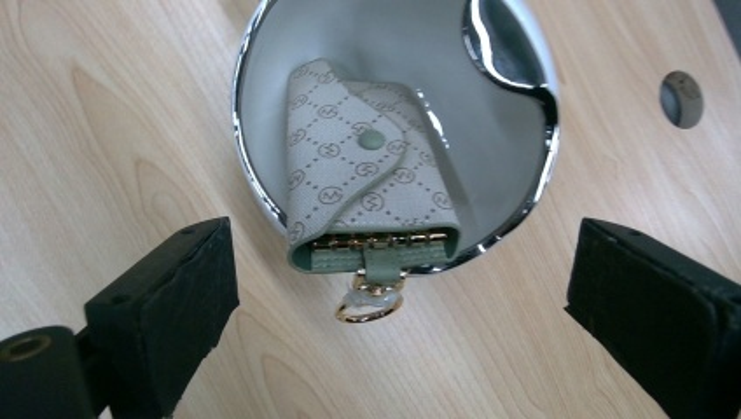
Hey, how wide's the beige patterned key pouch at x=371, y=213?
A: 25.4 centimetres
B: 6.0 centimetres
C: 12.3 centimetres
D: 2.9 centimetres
B
